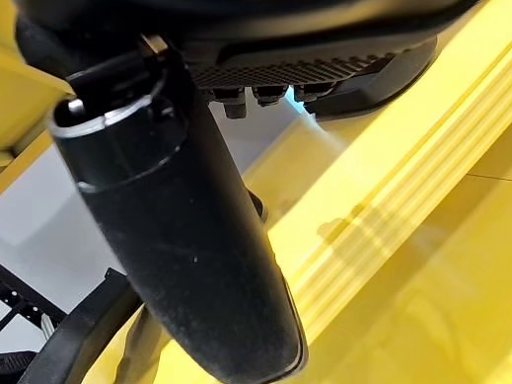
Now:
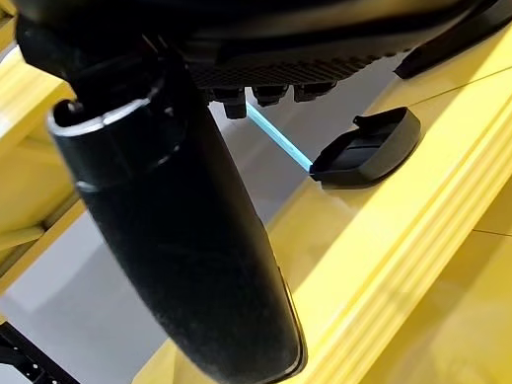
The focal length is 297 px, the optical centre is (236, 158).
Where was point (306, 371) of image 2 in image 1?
hidden
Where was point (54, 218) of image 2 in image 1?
[23, 145]
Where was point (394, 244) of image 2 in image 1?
[391, 169]
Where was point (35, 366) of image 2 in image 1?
[13, 293]
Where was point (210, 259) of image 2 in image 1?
on the gripper
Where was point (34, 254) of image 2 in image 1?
[4, 182]
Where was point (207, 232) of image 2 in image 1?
on the gripper
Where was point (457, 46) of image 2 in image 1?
out of view
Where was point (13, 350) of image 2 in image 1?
out of view
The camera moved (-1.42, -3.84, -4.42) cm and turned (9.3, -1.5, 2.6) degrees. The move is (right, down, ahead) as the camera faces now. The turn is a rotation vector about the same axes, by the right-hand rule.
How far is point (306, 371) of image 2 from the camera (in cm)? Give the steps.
Match in image 1: hidden, so can't triangulate
Depth by eye ≈ 25.5 cm
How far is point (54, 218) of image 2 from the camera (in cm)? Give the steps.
Match in image 1: (23, 145)
Lens distortion: small
With the camera's turn undone = (23, 145) rotated by (-9.3, 1.5, -2.6) degrees = (34, 203)
Disparity in x = 34 - 54 = -20 px
Pixels from centre = 34 - 236 = -202 px
Depth = (focal length × move right - pixels from centre × move ahead) / disparity = (297 × (-1.42) - (-202) × (-4.42)) / (-20) = (-421.74 - 892.84) / (-20) = -1314.58 / (-20) = 65.7 cm
